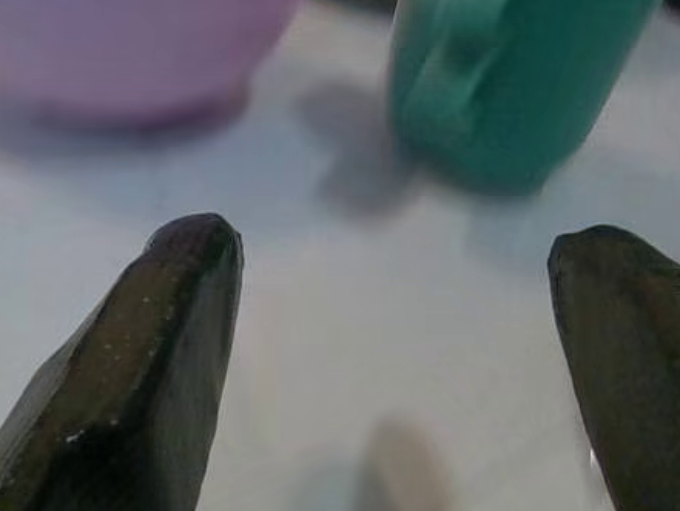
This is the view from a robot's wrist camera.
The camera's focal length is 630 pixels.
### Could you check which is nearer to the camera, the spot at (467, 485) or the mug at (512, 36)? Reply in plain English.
Between the mug at (512, 36) and the spot at (467, 485), the nearer to the camera turns out to be the spot at (467, 485).

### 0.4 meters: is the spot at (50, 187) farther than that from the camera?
No

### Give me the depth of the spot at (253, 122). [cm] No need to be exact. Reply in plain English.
The distance between the lens and the spot at (253, 122) is 22 centimeters.

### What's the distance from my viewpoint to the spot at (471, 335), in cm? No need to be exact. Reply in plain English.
In camera coordinates, the spot at (471, 335) has a depth of 16 centimeters.

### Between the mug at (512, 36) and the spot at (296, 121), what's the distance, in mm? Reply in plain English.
The segment joining the mug at (512, 36) and the spot at (296, 121) has a length of 92 millimeters.

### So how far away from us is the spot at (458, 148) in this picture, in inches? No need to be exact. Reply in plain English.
The camera sees the spot at (458, 148) at a depth of 8 inches.

